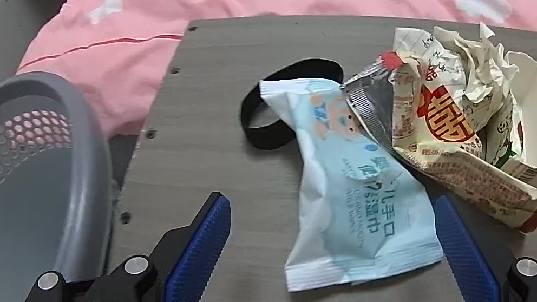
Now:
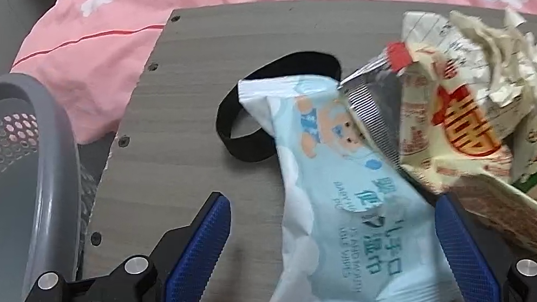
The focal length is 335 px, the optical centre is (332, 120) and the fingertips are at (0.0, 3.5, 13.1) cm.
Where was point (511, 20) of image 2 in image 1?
[484, 33]
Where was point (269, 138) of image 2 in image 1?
[287, 126]
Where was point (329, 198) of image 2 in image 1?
[338, 169]
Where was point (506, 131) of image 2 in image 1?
[480, 125]
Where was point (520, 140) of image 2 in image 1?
[492, 132]
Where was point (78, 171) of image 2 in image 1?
[108, 161]
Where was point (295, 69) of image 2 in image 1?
[305, 72]
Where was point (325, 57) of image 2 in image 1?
[329, 64]
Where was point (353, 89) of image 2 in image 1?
[352, 90]
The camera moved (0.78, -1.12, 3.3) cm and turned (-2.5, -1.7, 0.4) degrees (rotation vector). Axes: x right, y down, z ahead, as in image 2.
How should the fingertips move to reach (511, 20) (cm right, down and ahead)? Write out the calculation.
Match in image 1: (484, 33)
Lens distortion: too large to triangulate
Depth ~ 14.3 cm
Right of the camera ~ 8.8 cm
Down from the camera ~ -5.0 cm
From the fingertips = (right, down, depth) - fingertips = (8.8, -5.0, 14.3) - (0.0, 3.5, 13.1) = (8.8, -8.5, 1.2) cm
Between the fingers? no
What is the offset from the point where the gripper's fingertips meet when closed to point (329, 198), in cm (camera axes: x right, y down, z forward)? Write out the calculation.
Match in image 1: (338, 169)
Lens distortion: small
Corrected for the turn = (338, 169) rotated by (2.5, 1.7, -0.4) degrees = (348, 154)
Disparity in y = 154 - 198 = -44 px
Pixels from centre = 154 - 120 = 34 px
Depth = (focal length * move down - pixels from centre * move ahead) / disparity = (335 * (-1.12) - 34 * 3.3) / (-44) = (-375.2 - 112.2) / (-44) = -487.4 / (-44) = 11.1 cm
Right of the camera = (x - centre x) * depth / focal length = (329 - 332) * 11.1 / 335 = -0.1 cm
Down from the camera = (y - centre y) * depth / focal length = (198 - 120) * 11.1 / 335 = 2.6 cm
From the fingertips = (right, down, depth) - fingertips = (-0.1, 2.6, 11.1) - (0.0, 3.5, 13.1) = (-0.1, -0.9, -2.0) cm
Between the fingers? maybe
